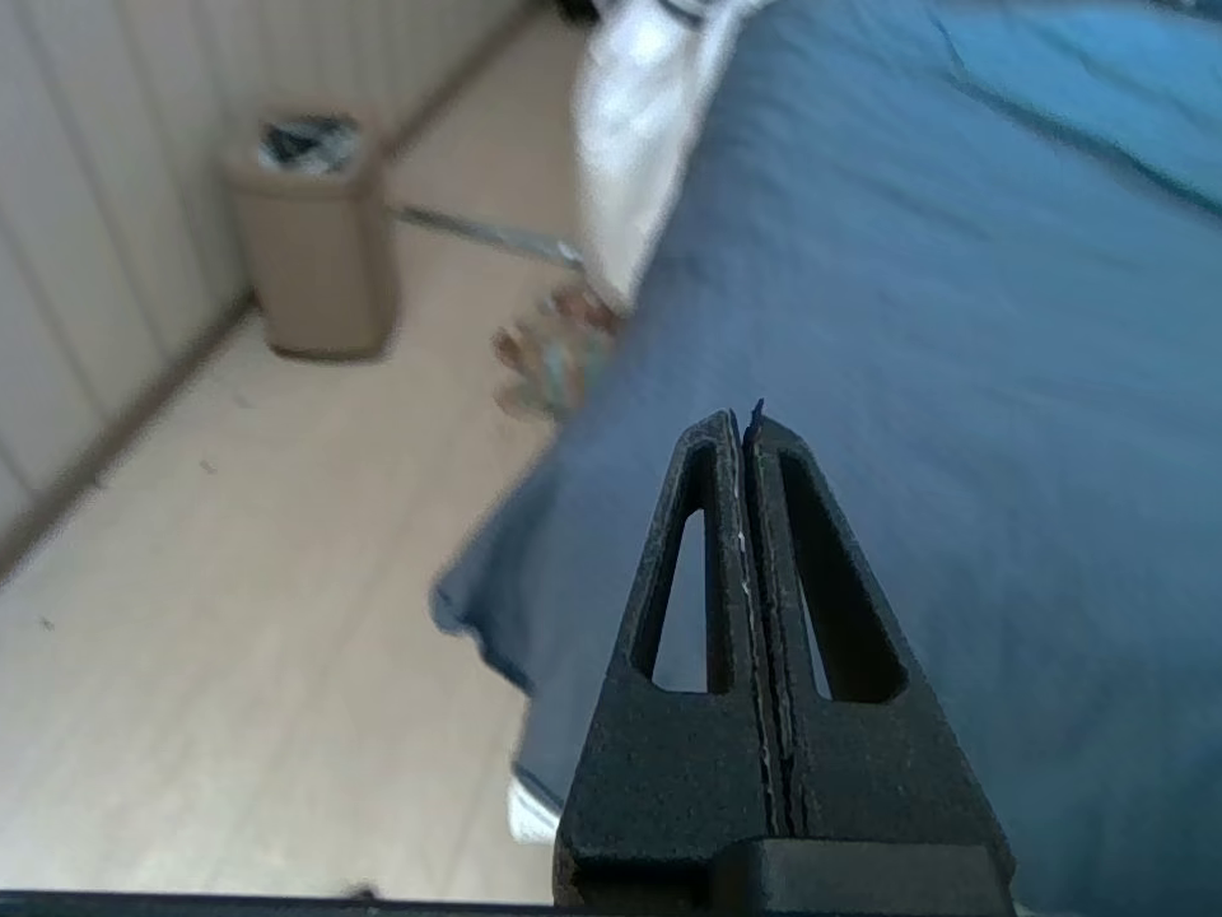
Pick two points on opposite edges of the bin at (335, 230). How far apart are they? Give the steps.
True size ≈ 15.3 cm
Opposite edges: (242, 241), (386, 225)
Size in the image = √((386 - 242)² + (241 - 225)²) = 145 px
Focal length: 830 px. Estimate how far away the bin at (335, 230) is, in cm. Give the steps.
Depth = focal length × true size / size in the image = 830 × 15.3 / 145 = 87.6 cm
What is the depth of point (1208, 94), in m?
0.648
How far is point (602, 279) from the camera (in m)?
0.979
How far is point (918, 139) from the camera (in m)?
0.529
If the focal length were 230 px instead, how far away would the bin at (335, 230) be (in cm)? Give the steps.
Depth = focal length × true size / size in the image = 230 × 15.3 / 145 = 24.3 cm
